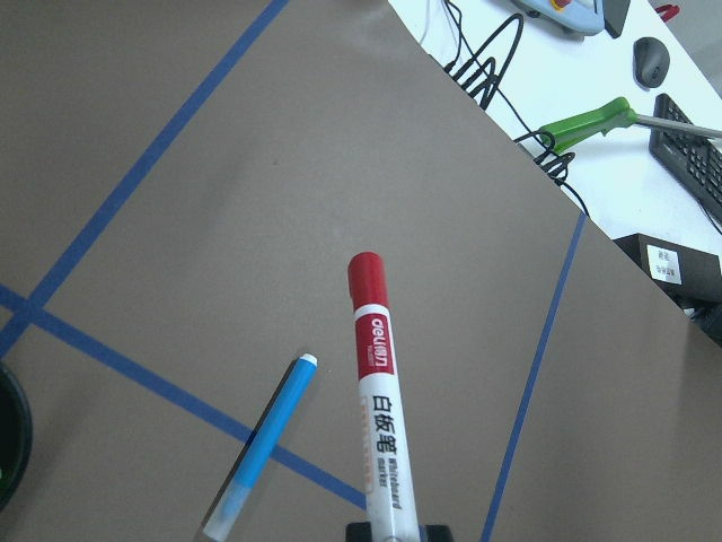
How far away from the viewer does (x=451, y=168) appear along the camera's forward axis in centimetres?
52.1

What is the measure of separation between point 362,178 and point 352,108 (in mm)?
65

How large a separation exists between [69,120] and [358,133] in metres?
0.227

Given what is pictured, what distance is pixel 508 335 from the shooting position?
20.38 inches

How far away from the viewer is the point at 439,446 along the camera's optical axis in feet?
1.471

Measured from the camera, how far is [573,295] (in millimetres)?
584

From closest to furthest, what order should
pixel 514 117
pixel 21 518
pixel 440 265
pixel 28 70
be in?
pixel 21 518, pixel 28 70, pixel 440 265, pixel 514 117

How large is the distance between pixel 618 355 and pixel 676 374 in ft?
0.392

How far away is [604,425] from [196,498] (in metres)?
0.436

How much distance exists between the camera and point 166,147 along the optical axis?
0.374 metres

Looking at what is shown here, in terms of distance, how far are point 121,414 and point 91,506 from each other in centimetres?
5.3

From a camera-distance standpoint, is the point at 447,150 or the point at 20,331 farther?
the point at 447,150

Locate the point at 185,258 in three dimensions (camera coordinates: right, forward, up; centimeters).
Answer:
(-12.2, 36.6, 1.1)

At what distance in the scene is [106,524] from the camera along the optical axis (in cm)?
31.0

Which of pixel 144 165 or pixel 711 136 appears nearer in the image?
pixel 144 165

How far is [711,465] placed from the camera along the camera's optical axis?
26.08 inches

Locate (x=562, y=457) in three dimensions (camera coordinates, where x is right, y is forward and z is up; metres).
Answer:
(0.202, 0.525, -0.185)

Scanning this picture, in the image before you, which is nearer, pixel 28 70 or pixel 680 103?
pixel 28 70

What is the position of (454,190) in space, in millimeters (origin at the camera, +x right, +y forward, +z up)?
(92, 517, 82)

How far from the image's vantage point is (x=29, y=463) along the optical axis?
29.7 centimetres

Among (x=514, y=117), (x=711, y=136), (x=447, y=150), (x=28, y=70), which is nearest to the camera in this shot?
(x=28, y=70)

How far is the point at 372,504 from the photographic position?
14.7cm

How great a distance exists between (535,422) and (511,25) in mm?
591
